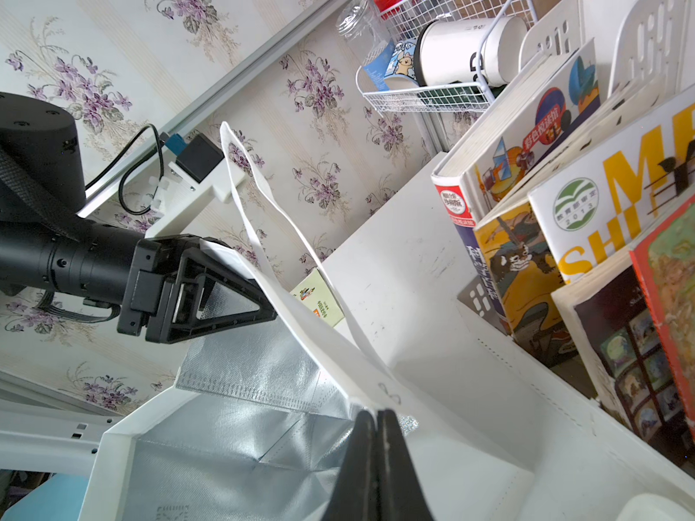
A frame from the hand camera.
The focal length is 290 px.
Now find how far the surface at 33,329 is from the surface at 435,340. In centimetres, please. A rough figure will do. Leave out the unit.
76
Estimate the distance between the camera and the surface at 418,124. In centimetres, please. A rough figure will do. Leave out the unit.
75
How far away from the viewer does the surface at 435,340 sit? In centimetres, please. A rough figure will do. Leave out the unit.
42
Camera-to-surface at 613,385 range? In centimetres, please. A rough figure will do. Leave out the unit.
18
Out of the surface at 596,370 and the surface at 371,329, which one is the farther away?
surface at 371,329
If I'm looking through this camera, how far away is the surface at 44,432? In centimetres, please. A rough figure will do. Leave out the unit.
37
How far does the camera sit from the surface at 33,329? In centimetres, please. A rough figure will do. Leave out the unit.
61
